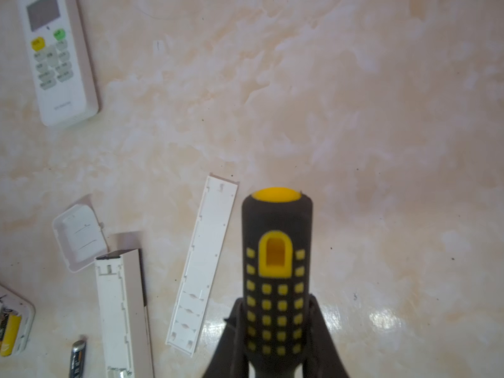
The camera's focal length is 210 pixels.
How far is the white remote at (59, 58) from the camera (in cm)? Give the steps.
Physical size ≈ 5.6 cm
Edges: (31, 65), (87, 53)
Apparent size = sqrt((87 - 31)^2 + (65 - 53)^2) = 57 px
Depth = focal length * physical size / apparent size = 210 * 5.6 / 57 = 20.6 cm
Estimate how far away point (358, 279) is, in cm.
16.8
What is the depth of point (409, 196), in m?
0.16
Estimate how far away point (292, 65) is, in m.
0.18
